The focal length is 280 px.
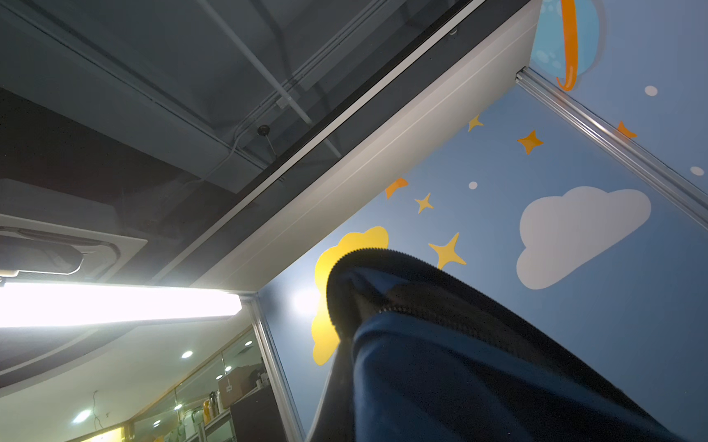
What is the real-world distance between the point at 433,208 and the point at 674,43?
516 millimetres

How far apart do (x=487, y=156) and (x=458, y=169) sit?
8.1 cm

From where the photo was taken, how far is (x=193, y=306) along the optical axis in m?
0.683

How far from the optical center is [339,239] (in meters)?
0.868

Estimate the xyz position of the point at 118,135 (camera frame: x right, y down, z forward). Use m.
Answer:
(-1.549, -0.529, 1.760)

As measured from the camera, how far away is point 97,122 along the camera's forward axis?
1635 millimetres

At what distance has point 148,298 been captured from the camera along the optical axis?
60.2 centimetres

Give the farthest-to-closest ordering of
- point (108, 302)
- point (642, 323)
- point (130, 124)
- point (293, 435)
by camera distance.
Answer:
1. point (130, 124)
2. point (293, 435)
3. point (642, 323)
4. point (108, 302)

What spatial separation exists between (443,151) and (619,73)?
390 millimetres

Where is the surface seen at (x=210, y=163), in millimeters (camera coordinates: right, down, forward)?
(-1240, -470, 2342)

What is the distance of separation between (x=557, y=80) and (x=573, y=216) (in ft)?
1.070

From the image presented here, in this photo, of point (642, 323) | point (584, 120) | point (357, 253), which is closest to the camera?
point (357, 253)

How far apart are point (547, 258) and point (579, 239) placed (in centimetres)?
8.0

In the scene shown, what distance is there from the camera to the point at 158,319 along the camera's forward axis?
0.600m

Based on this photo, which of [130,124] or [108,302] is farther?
[130,124]

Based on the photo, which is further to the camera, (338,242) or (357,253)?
(338,242)

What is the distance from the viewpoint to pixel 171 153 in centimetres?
206.3

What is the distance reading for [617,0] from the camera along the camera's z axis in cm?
44.3

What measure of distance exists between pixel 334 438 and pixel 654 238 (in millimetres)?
831

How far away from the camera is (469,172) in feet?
2.523

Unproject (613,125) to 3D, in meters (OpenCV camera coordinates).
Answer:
(0.607, -0.209, 0.635)

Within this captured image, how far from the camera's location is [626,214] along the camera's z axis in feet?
2.037

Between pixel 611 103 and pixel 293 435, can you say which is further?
pixel 293 435
